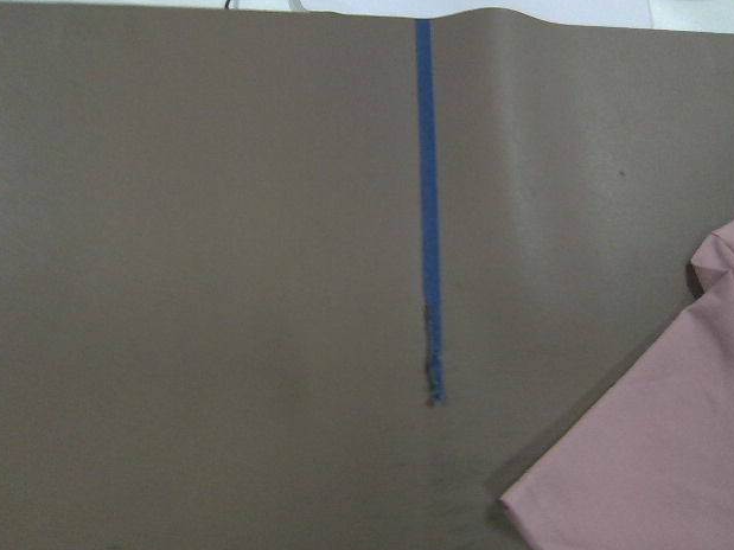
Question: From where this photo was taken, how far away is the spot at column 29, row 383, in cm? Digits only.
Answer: 27.3

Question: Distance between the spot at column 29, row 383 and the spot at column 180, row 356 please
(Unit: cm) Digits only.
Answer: 7.4

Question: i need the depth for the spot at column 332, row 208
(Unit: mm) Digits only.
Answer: 318

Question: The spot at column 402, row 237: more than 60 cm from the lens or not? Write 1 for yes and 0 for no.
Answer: 0

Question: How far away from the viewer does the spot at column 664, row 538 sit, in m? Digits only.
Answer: 0.267

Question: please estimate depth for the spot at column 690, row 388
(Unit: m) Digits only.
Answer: 0.294

